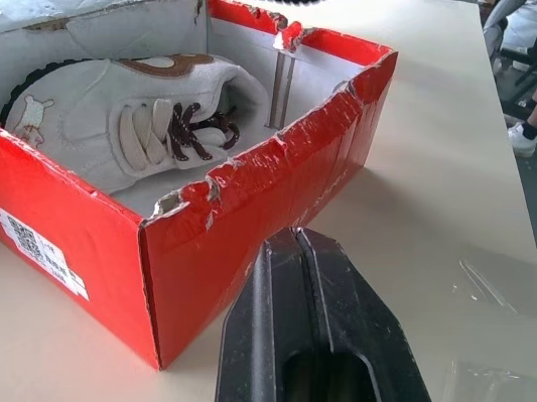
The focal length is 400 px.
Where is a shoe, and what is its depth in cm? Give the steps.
Position in the image: (118, 121)
Edge pixels: (131, 60), (138, 180)
Apparent size = √((138 - 131)² + (180 - 60)²) = 120 px
True size ≈ 6.6 cm
Depth = focal length × true size / apparent size = 400 × 6.6 / 120 = 22.0 cm
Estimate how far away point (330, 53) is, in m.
0.247
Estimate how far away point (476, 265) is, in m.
0.218
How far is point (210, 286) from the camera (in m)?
0.154
